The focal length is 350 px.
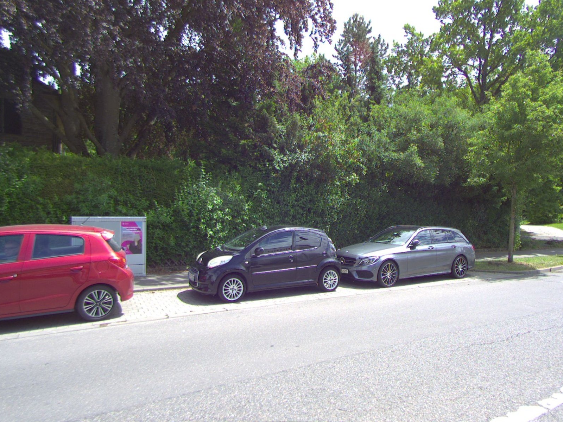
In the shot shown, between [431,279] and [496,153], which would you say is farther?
[496,153]

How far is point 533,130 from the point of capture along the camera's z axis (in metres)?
11.0

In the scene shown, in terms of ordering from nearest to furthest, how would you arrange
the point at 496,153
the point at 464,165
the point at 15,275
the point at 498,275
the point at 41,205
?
the point at 15,275, the point at 41,205, the point at 498,275, the point at 496,153, the point at 464,165

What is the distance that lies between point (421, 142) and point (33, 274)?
13590mm

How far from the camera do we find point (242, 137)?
13.1 meters

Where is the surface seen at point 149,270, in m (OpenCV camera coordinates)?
(-3.74, 1.62, 9.88)

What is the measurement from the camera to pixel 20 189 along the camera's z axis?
8579 mm

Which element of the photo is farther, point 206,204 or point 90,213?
point 206,204

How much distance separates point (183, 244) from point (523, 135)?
11.7 meters

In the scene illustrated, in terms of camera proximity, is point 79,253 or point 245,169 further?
point 245,169

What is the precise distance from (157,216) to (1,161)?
3.98 meters

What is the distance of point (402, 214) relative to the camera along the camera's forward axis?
14.6 metres

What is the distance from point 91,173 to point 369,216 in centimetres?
979

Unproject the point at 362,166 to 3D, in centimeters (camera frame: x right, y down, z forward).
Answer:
(299, -156, 1264)

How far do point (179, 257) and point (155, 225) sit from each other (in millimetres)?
1168

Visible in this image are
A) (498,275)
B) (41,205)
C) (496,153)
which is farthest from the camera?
(496,153)

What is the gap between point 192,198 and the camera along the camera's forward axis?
34.1 ft

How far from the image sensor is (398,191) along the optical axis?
1478 centimetres

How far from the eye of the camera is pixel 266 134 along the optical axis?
489 inches

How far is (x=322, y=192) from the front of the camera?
42.6 feet

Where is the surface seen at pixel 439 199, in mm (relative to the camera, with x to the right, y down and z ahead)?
(7362, -512, 15947)

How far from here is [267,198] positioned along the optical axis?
38.4 ft

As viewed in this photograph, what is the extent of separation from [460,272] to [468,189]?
20.6 feet
